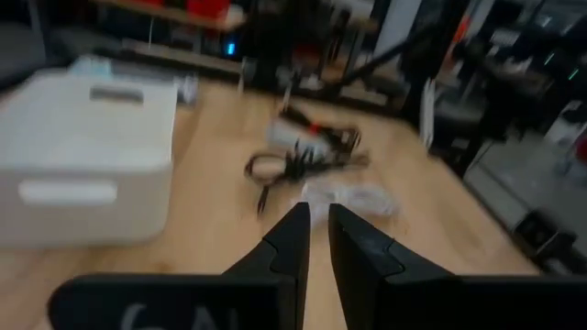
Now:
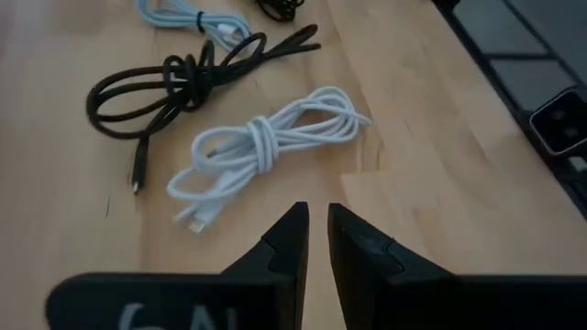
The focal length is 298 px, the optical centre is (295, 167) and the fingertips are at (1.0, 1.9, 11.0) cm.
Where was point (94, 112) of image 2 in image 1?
[249, 167]
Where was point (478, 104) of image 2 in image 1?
[477, 221]
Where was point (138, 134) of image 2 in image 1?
[264, 184]
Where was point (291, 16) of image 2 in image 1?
[350, 151]
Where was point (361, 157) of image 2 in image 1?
[394, 230]
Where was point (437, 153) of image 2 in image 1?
[447, 239]
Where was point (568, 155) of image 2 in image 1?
[546, 256]
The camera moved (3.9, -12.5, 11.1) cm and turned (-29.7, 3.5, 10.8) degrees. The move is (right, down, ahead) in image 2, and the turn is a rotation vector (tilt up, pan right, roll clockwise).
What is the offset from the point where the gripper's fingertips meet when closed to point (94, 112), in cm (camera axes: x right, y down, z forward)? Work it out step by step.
In image 1: (249, 167)
Lens distortion: small
With the camera's turn undone = (249, 167) rotated by (29.7, -3.5, -10.8) degrees = (207, 10)
Shift in x = 207 - 94 = 113 px
Pixels from centre = 207 - 295 = -88 px
Depth = (focal length * move right - pixels from centre * move ahead) / shift = (298 * 3.9 - (-88) * 11.1) / 113 = (1162.2 - (-976.8)) / 113 = 2139 / 113 = 18.9 cm
Right of the camera ≈ -13.0 cm
Down from the camera ≈ -3.6 cm
Offset = (right, down, depth) - fingertips = (-13.0, -3.6, 18.9) - (1.0, 1.9, 11.0) = (-14.0, -5.5, 7.9) cm
Between the fingers? no
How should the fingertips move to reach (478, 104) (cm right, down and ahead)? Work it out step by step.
In image 1: (477, 221)
Lens distortion: small
With the camera's turn undone = (477, 221) rotated by (29.7, -3.5, -10.8) degrees = (457, 28)
Shift in y = 28 - 104 = -76 px
Pixels from centre = 28 - 167 = -139 px
Depth = (focal length * move down - pixels from centre * move ahead) / shift = (298 * (-12.5) - (-139) * 11.1) / (-76) = (-3725 - (-1542.9)) / (-76) = -2182.1 / (-76) = 28.7 cm
Right of the camera ≈ 17.8 cm
Down from the camera ≈ -6.1 cm
Offset = (right, down, depth) - fingertips = (17.8, -6.1, 28.7) - (1.0, 1.9, 11.0) = (16.8, -8.0, 17.7) cm
Between the fingers? no
